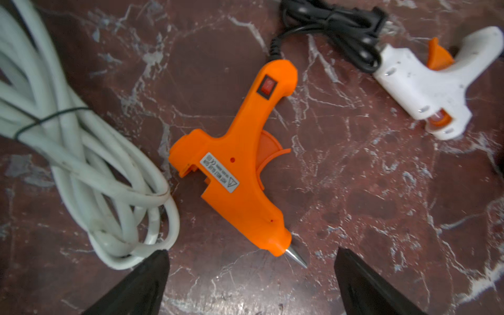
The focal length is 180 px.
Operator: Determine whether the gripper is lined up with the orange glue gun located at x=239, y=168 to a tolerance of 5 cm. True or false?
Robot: true
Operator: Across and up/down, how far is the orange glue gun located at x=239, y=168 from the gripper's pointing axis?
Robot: left 0.3 in; up 1.1 in
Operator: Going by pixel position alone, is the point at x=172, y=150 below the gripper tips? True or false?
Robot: false
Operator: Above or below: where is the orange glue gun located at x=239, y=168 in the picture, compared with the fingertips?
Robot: above
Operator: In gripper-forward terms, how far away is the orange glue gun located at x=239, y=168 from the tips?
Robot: roughly 1.6 in
